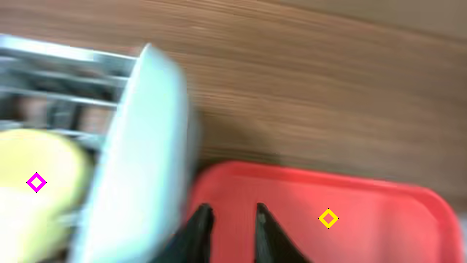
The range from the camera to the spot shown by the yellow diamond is 260 millimeters.
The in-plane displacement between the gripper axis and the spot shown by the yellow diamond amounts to 105 millimeters right and 128 millimeters down.
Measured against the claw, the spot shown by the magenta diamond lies left.
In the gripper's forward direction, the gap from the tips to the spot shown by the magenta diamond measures 39 millimeters.
